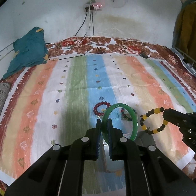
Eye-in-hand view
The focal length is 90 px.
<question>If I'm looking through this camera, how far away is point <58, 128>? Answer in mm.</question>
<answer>287 millimeters</answer>
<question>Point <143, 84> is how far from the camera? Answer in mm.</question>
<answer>458 millimeters</answer>
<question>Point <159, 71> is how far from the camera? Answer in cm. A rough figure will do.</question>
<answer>60 centimeters</answer>
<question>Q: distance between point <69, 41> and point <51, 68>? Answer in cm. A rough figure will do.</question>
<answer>49 centimeters</answer>
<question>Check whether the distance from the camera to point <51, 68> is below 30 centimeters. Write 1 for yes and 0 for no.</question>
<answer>0</answer>
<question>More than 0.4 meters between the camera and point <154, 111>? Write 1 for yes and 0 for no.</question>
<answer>0</answer>
